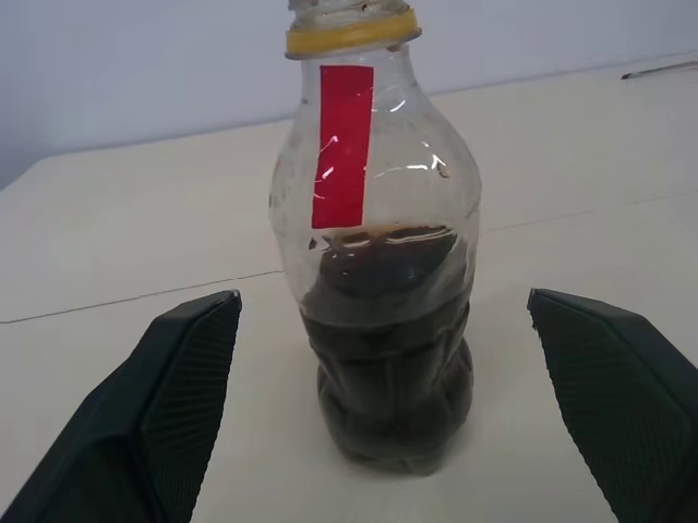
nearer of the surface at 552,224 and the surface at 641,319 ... surface at 641,319
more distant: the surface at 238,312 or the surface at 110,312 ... surface at 110,312
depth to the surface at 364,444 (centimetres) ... 15.4
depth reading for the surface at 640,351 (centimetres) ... 6.7
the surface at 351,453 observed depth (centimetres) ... 16.7
